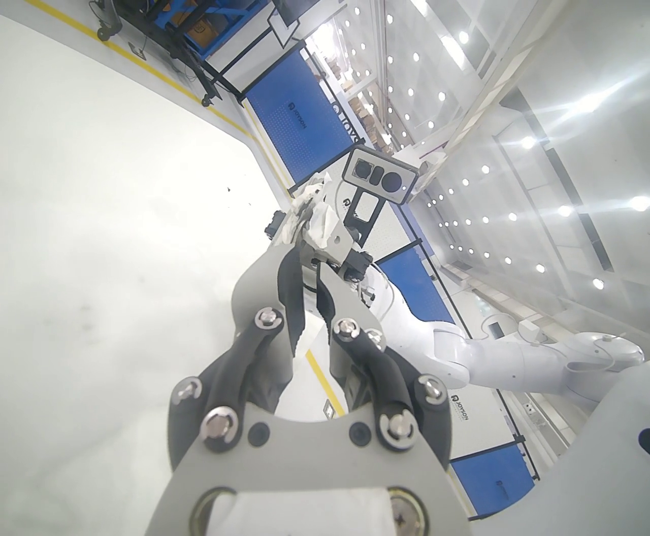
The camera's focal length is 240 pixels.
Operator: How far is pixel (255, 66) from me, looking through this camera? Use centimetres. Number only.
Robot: 298.2
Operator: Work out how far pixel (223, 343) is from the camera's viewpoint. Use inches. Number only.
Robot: 12.8
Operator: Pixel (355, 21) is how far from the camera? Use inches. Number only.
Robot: 171.6
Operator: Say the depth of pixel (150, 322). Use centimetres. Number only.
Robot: 24.9
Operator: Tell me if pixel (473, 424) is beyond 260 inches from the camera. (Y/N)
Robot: N.
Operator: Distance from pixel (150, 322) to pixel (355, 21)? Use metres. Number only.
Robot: 6.348
